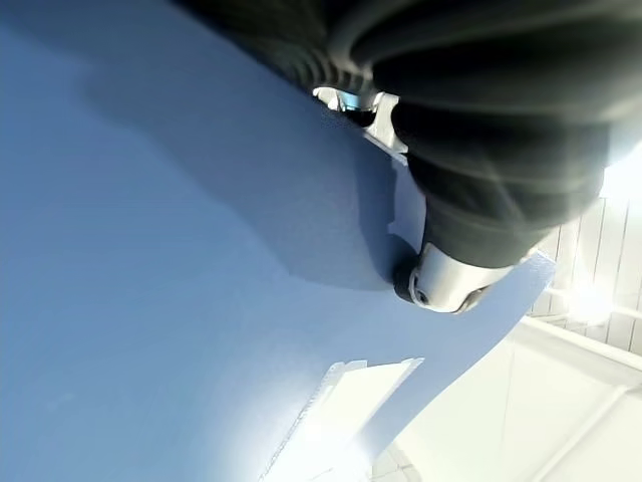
The image puts pixel (318, 370) at a depth of 14.7 cm.
A straight line from pixel (590, 56) to pixel (446, 139) would be 2.6 cm long.
From where the picture was taken, pixel (135, 158) is about 6.9 cm away.
